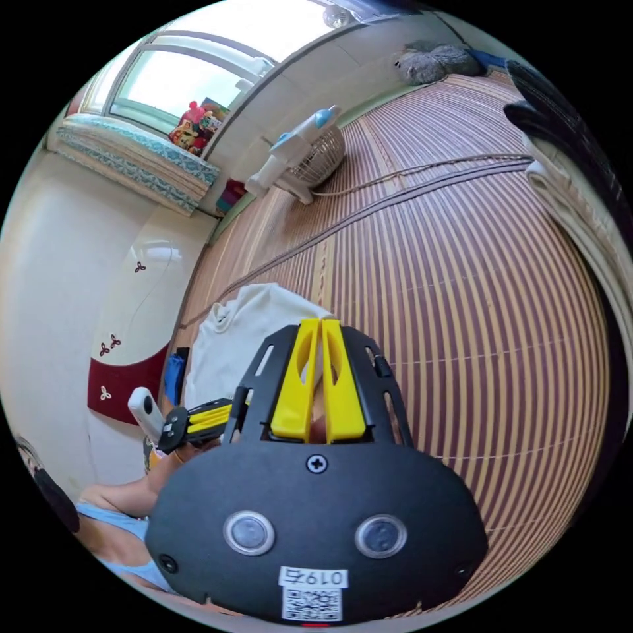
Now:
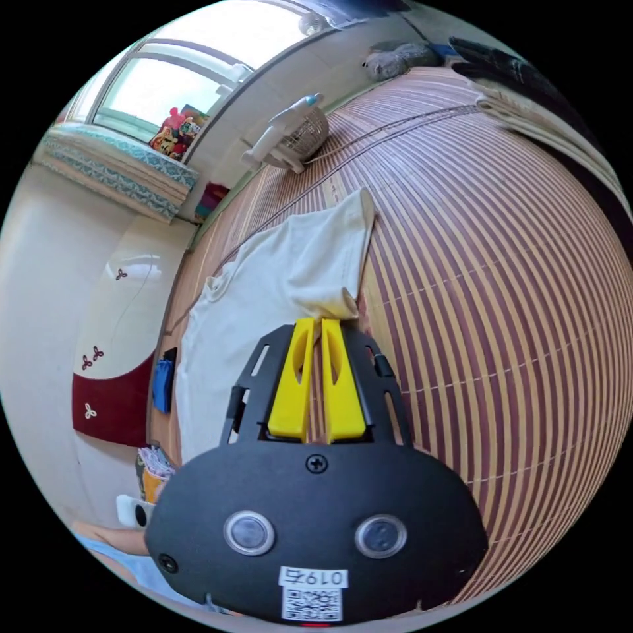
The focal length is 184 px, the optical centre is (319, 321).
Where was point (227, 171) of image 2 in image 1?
[247, 169]
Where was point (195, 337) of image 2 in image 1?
[202, 355]
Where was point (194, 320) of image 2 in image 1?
[202, 337]
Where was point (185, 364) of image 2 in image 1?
[193, 376]
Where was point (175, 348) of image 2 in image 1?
[187, 348]
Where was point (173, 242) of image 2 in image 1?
[193, 234]
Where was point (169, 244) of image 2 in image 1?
[188, 236]
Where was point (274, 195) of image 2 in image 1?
[281, 226]
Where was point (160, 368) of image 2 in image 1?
[173, 363]
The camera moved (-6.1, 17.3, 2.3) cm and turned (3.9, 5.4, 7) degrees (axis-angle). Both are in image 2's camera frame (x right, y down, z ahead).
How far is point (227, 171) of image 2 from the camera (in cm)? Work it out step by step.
Match in image 1: (247, 169)
Lens distortion: too large to triangulate
Depth by eye ≈ 113.0 cm
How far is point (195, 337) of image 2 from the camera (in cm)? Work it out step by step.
Match in image 1: (202, 355)
Lens distortion: too large to triangulate
Depth by eye ≈ 52.5 cm
